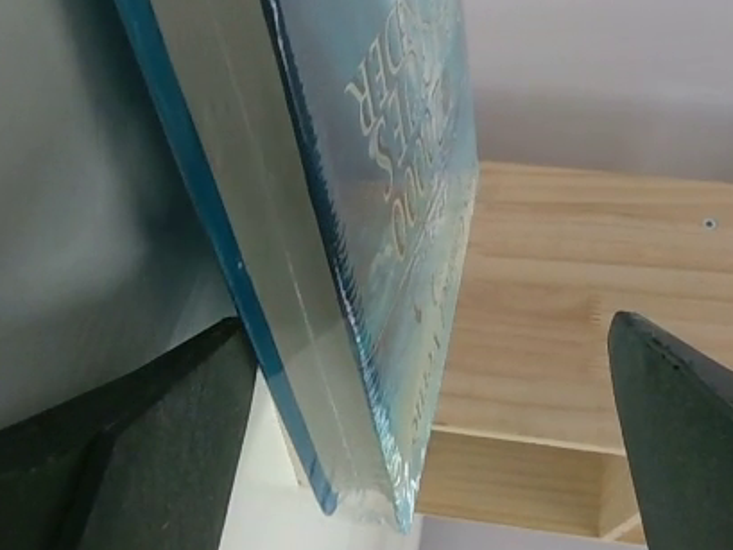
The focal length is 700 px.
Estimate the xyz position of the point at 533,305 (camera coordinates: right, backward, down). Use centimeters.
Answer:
(11.1, -45.9, 2.0)

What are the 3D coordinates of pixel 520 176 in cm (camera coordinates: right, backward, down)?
(11.4, -50.7, -7.3)

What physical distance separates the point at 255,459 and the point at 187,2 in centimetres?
13.4

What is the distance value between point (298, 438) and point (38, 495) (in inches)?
3.44

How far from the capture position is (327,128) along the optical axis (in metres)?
0.11

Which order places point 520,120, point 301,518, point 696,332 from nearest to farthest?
point 301,518 < point 696,332 < point 520,120

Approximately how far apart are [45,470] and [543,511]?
30.15 inches

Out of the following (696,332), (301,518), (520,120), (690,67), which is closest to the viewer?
(301,518)

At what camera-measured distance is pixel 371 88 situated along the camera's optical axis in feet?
0.44

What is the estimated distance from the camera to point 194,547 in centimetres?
11.6

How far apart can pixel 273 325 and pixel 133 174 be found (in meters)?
0.04

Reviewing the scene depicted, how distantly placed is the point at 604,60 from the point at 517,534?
0.68 meters

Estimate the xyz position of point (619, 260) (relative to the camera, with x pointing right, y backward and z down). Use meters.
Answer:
(0.173, -0.467, -0.010)

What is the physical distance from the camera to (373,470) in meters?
0.16

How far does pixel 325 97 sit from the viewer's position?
0.361 feet

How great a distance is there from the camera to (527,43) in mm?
519

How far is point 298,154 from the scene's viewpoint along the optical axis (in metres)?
0.10

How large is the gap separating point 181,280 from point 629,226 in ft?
1.34

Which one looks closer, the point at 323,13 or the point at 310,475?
the point at 323,13

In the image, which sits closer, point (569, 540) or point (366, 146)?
point (366, 146)

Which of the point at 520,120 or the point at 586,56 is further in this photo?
the point at 520,120

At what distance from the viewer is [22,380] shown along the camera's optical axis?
94mm

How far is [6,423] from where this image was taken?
0.303ft
